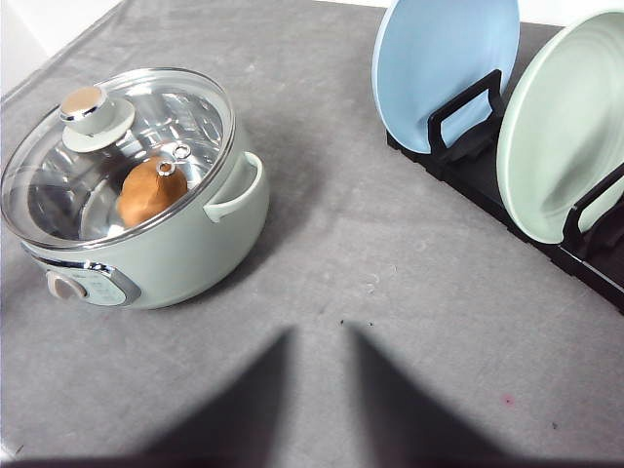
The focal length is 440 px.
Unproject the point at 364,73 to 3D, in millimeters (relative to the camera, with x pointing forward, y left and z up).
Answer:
(656, -65, 236)

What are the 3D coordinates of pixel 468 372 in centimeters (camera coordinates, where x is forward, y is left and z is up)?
(38.9, -13.0, -12.3)

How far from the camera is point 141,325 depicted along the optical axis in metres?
0.477

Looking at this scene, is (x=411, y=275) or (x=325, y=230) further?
(x=325, y=230)

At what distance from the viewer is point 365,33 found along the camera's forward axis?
715mm

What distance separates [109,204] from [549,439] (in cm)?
51.3

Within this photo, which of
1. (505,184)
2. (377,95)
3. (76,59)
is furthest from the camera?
(76,59)

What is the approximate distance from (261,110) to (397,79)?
254 mm

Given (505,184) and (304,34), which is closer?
(505,184)

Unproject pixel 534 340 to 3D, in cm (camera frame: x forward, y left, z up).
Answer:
(39.4, -19.0, -9.6)

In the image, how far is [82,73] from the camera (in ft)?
2.639

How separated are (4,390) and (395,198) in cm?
47.0

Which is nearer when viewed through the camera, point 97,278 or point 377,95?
point 97,278

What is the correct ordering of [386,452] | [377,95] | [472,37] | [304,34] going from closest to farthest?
[386,452]
[377,95]
[472,37]
[304,34]

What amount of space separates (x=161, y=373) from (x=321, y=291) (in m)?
0.179

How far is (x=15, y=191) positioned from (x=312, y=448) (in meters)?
0.378

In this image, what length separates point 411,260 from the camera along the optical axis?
462 mm

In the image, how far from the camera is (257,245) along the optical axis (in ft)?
1.672

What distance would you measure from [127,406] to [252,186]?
245mm

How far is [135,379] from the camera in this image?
44.2cm

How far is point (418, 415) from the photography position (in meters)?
0.078

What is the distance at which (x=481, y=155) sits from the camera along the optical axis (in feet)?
1.693

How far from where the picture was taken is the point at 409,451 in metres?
0.068
